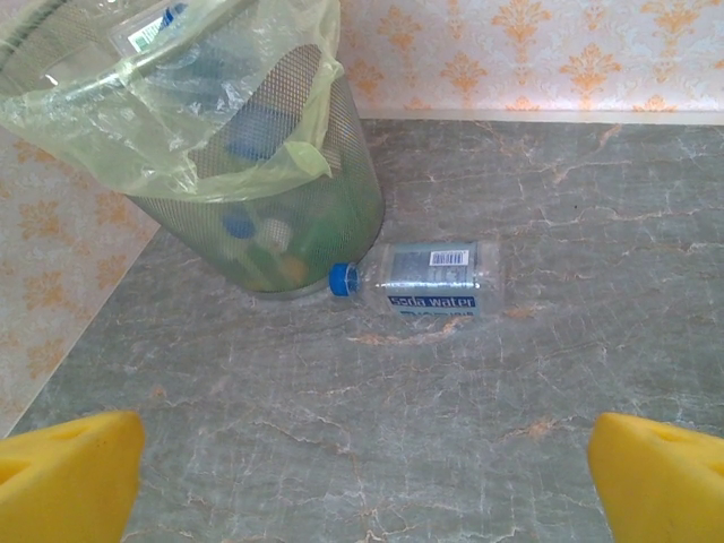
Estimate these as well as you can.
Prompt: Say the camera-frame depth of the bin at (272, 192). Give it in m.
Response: 0.338 meters

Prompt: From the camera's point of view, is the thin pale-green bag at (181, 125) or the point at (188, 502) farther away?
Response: The point at (188, 502)

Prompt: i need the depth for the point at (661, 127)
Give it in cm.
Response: 45.6 centimeters

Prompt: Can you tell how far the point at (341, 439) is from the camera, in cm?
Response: 37.9 centimeters

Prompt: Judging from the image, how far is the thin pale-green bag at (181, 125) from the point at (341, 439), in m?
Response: 0.275 meters

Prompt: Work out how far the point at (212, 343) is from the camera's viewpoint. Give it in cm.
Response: 48.2 centimeters

